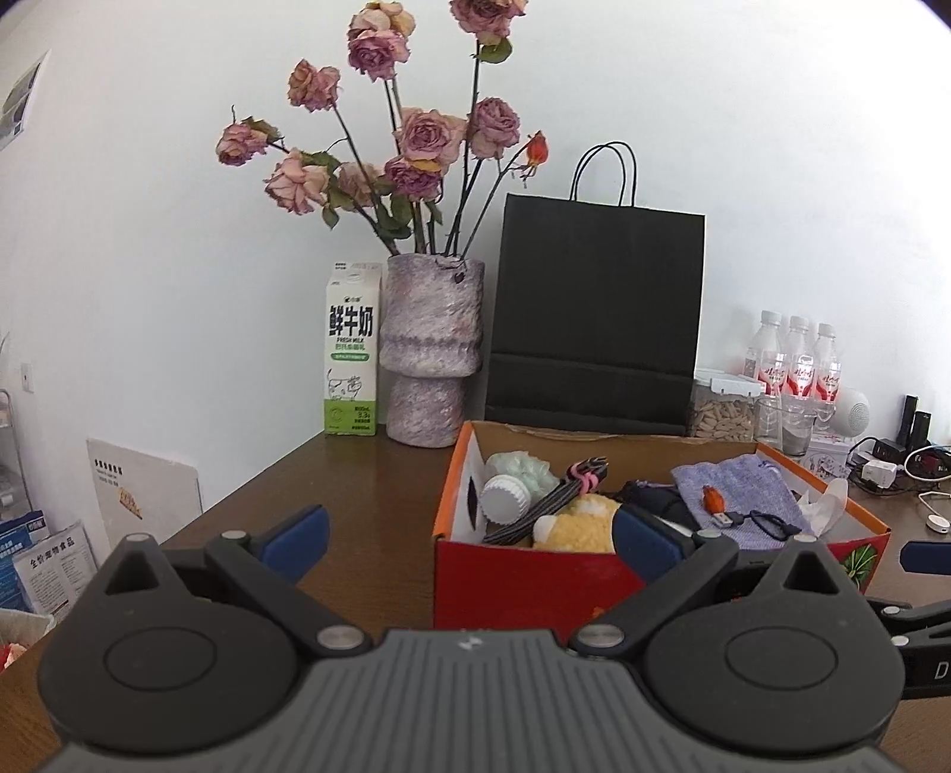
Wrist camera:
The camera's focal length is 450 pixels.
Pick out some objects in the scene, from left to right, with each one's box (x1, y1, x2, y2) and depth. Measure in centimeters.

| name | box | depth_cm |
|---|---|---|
| pink dried rose | [216, 123, 267, 166] | 42.3 |
| pink dried rose | [264, 149, 329, 215] | 40.4 |
| pink dried rose | [288, 59, 341, 112] | 39.8 |
| milk carton | [324, 262, 382, 435] | 55.2 |
| pink dried rose | [337, 162, 383, 210] | 51.4 |
| pink dried rose | [348, 29, 410, 81] | 33.6 |
| stone flower vase | [380, 254, 484, 448] | 51.8 |
| pink dried rose | [385, 157, 442, 202] | 42.7 |
| pink dried rose | [395, 108, 467, 174] | 39.4 |
| red cardboard box | [433, 422, 890, 640] | 21.7 |
| pink dried rose | [470, 98, 520, 159] | 40.5 |
| black paper bag | [486, 187, 704, 435] | 51.0 |
| yellow plush toy | [533, 494, 620, 553] | 25.9 |
| purple cloth | [672, 454, 811, 549] | 31.7 |
| clear plastic jar | [688, 369, 765, 442] | 50.3 |
| white capped plastic bottle | [744, 310, 786, 395] | 54.0 |
| white capped plastic bottle | [783, 316, 815, 399] | 53.5 |
| white capped plastic bottle | [812, 323, 841, 404] | 53.0 |

